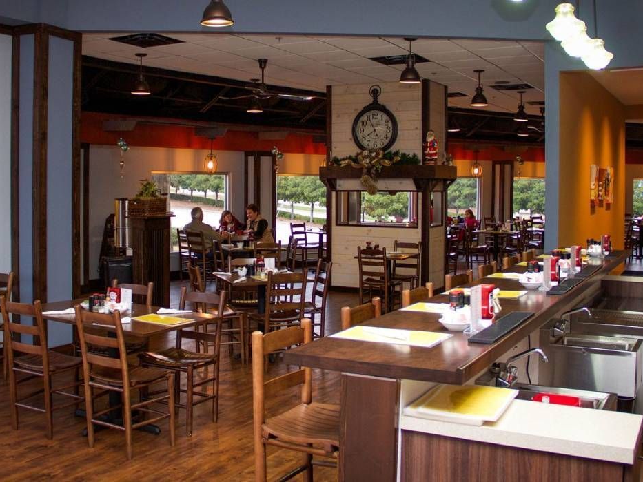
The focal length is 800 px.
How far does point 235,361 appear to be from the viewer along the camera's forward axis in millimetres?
7268

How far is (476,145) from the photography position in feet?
68.6

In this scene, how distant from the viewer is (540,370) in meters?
4.84

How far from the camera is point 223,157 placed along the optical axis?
1528cm

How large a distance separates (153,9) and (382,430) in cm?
583

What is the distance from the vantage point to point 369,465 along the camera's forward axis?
9.65 ft

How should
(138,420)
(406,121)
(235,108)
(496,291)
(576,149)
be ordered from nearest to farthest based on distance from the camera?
(496,291) < (138,420) < (576,149) < (406,121) < (235,108)

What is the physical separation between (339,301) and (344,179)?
1.81 meters

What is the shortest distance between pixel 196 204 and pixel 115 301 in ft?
32.6

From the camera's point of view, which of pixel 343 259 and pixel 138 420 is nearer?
pixel 138 420

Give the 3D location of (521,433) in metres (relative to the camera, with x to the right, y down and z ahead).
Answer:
(0.67, 0.65, 2.73)

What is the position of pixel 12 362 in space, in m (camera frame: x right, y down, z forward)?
(-2.01, 0.79, 5.15)

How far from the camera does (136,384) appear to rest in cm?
478

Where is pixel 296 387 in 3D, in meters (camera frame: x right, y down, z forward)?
(-0.20, 1.17, 6.42)

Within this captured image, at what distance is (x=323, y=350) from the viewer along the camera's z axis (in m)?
3.02

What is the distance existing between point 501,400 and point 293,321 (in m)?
4.18

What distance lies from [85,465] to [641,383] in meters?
3.39

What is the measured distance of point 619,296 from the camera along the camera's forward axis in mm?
6791

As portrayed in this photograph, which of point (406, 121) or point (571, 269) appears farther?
point (406, 121)

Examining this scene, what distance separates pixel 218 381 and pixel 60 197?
259cm

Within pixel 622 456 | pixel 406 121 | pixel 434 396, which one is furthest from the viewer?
pixel 406 121

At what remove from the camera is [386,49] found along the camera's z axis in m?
8.98

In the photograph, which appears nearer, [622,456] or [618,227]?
[622,456]
